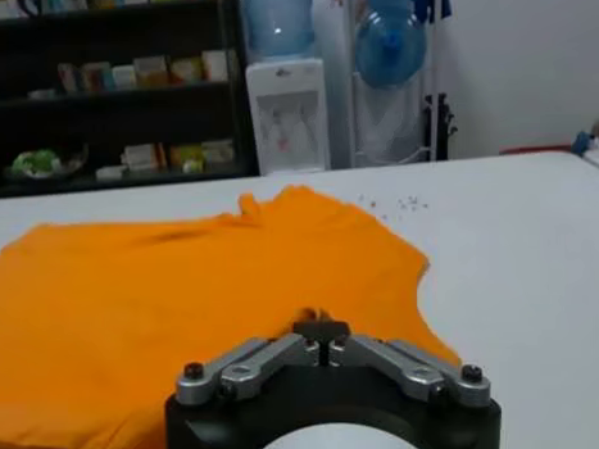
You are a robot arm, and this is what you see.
Q: what depth is the shirt located at <141, 322> at
A: It's roughly 0.40 m from the lens.
Q: what depth is pixel <250, 54> at
A: It's roughly 1.72 m from the lens.
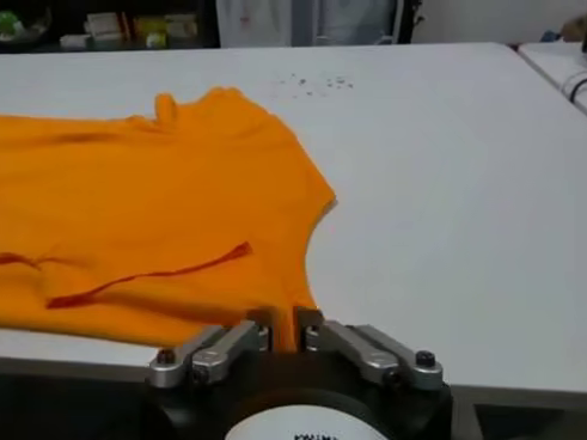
Q: what depth is the shirt located at <116, 203> at
A: It's roughly 0.37 m from the lens.
Q: what depth is pixel <527, 81> at
A: It's roughly 0.57 m from the lens.
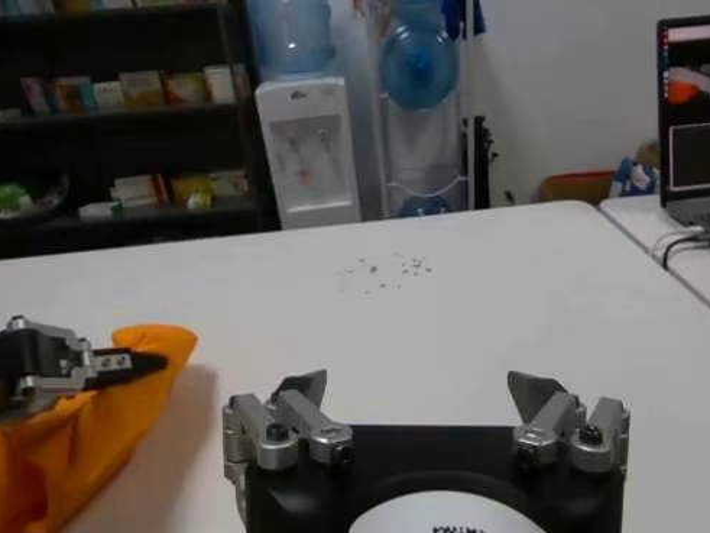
Q: what depth is the shirt located at <101, 406> at
A: It's roughly 0.34 m from the lens.
Q: what depth is pixel <629, 160> at
A: It's roughly 1.90 m from the lens.
